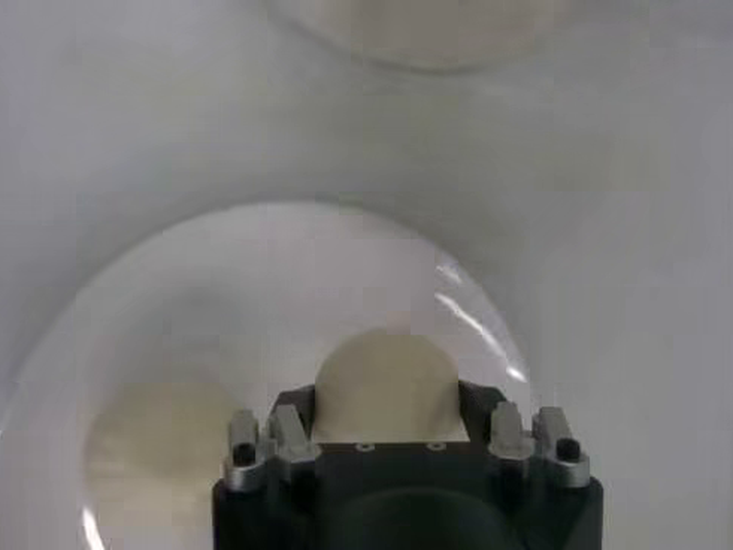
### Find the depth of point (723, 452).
Roughly 38.2 cm.

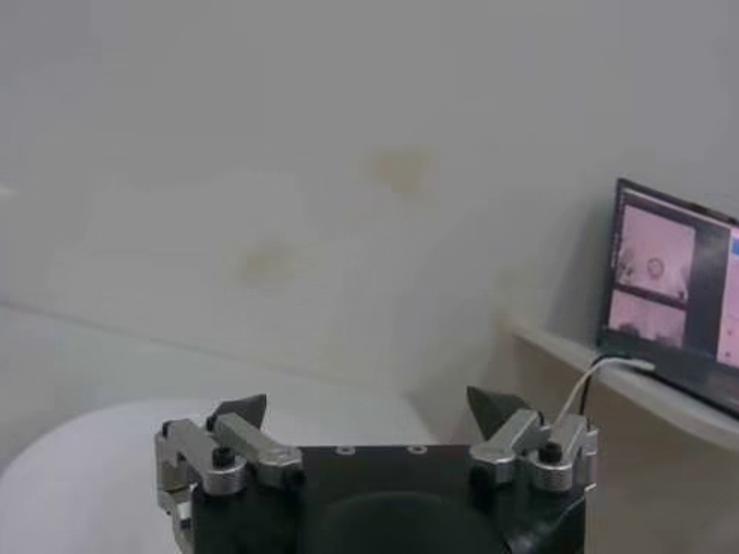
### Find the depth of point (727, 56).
Roughly 80.0 cm.

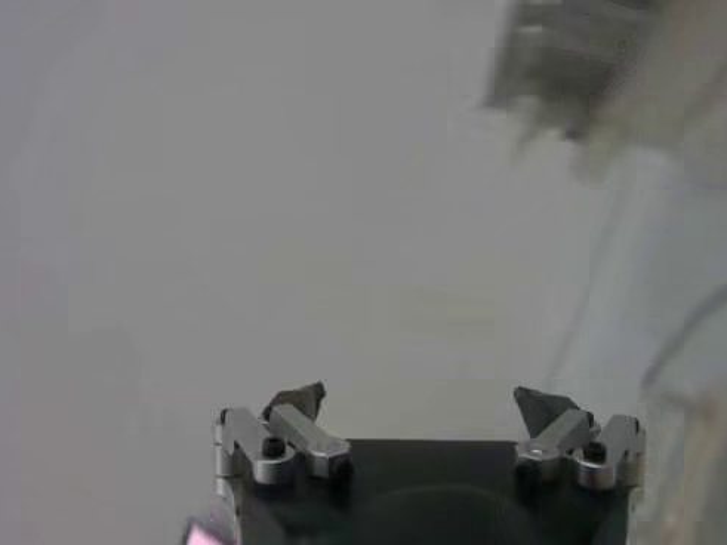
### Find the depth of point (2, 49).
Roughly 75.4 cm.

